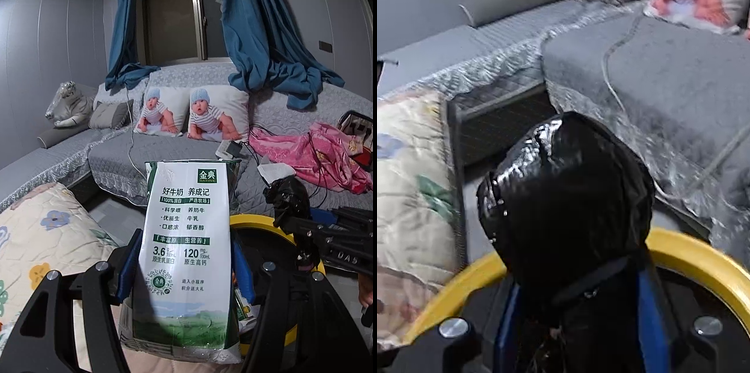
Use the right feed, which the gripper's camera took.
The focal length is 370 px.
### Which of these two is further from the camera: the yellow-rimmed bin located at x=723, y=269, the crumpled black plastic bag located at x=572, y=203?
yellow-rimmed bin

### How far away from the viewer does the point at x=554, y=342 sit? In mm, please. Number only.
107

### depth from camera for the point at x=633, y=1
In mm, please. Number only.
1403

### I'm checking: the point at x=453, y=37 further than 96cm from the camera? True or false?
true

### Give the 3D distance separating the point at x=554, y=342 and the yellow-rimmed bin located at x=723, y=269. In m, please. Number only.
0.173

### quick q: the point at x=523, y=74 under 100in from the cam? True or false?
true

